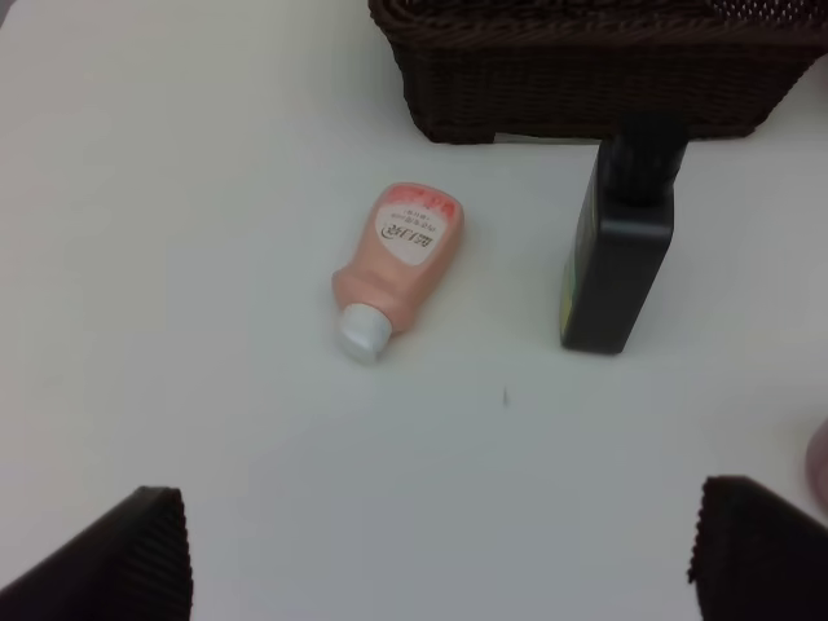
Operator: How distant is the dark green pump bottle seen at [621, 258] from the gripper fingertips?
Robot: Close to 25.6 centimetres.
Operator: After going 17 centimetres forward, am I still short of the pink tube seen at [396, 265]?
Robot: Yes
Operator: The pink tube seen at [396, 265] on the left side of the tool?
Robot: Yes
